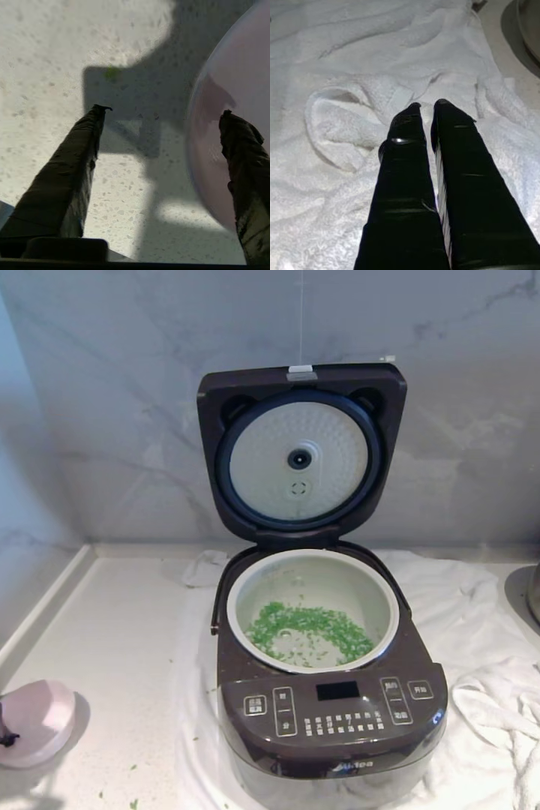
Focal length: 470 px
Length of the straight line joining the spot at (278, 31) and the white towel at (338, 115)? around 18 cm
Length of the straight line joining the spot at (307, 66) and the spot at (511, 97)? around 22 cm
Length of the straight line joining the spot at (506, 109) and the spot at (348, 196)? around 19 cm
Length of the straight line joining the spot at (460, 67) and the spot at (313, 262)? around 31 cm
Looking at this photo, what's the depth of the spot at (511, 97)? around 46 cm
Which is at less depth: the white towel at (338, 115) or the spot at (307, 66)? the white towel at (338, 115)
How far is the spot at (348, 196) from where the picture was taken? around 34 cm
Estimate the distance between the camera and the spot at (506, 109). around 45 cm
